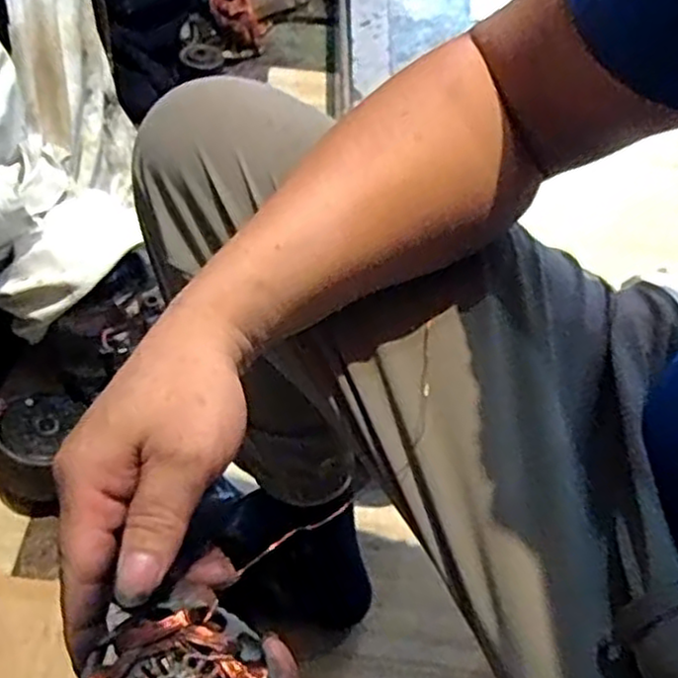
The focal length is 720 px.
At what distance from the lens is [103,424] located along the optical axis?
27.3cm

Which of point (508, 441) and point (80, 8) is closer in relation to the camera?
point (508, 441)

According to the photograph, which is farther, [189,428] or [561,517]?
[561,517]

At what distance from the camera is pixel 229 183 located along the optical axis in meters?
0.40

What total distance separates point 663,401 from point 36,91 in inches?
30.32

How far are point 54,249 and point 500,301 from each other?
0.45 meters

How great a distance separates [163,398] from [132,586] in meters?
0.07

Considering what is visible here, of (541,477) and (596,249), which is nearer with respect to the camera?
(541,477)

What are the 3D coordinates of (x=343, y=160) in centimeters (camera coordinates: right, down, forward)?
(0.1, -8.8, 35.9)

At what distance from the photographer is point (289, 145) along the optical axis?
0.41 meters

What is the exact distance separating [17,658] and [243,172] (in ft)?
1.64

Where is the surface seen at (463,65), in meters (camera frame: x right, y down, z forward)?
(0.061, -0.137, 0.373)

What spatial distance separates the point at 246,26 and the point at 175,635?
137.4 cm

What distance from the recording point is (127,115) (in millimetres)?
1095

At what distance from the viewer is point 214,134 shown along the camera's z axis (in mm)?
406

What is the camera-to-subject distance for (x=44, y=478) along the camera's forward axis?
724mm

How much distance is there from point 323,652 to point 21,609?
0.942 ft

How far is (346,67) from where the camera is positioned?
1174 millimetres

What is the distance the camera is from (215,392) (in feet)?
0.94

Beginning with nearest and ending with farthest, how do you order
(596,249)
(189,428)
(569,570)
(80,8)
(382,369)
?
(189,428)
(569,570)
(382,369)
(80,8)
(596,249)

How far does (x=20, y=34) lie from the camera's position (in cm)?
80.8

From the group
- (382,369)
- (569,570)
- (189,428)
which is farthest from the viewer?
(382,369)

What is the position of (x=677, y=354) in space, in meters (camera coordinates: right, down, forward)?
(0.182, 0.009, 0.409)
